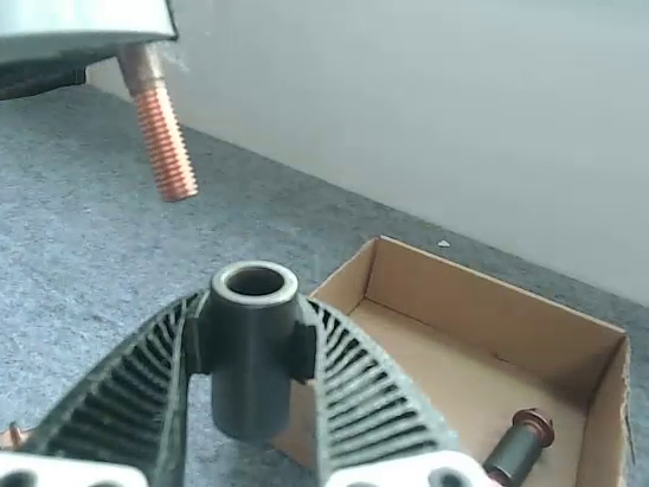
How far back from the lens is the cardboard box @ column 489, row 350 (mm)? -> 340 mm
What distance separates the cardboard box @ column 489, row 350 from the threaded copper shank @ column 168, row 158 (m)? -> 0.282 m
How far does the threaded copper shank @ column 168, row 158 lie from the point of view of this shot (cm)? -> 13.0 cm
